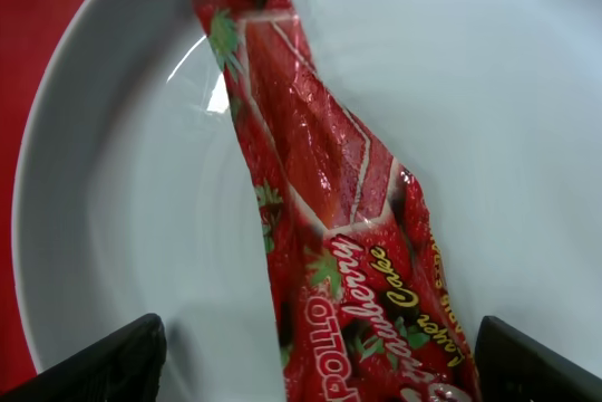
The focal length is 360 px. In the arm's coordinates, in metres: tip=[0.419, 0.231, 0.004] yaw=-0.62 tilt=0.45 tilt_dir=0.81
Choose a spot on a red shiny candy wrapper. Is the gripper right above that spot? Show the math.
Red shiny candy wrapper: at (371, 338)
Where the gripper would land: (319, 332)
Error right in the image ≈ 0.012 m
Error up in the image ≈ 0.002 m
Image right, in the arm's axes = (cos(yaw), sin(yaw)) = (cos(-0.62), sin(-0.62)) = (0.814, -0.581)
Image up, in the arm's axes = (-sin(yaw), cos(yaw)) = (0.581, 0.814)
Move = error right × image right + error up × image up = 0.012 × (0.814, -0.581) + 0.002 × (0.581, 0.814) = (0.011, -0.005) m
New position = tip + move = (0.419, 0.231) + (0.011, -0.005) = (0.430, 0.226) m
Distance to move = √(0.011² + (-0.005)²) = 0.012 m
Lined up (within 0.02 m)? 0.012 < 0.02, so yes
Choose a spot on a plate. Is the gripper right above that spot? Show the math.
Plate: at (515, 94)
Where the gripper would land: (319, 332)
Error right in the image ≈ 0.057 m
Error up in the image ≈ 0.066 m
Image right, in the arm's axes = (cos(yaw), sin(yaw)) = (cos(-0.62), sin(-0.62)) = (0.814, -0.581)
Image up, in the arm's axes = (-sin(yaw), cos(yaw)) = (0.581, 0.814)
Move = error right × image right + error up × image up = 0.057 × (0.814, -0.581) + 0.066 × (0.581, 0.814) = (0.085, 0.021) m
New position = tip + move = (0.419, 0.231) + (0.085, 0.021) = (0.504, 0.252) m
Distance to move = √(0.085² + 0.021²) = 0.088 m
Lined up (within 0.02 m)? 0.088 ≥ 0.02, so no
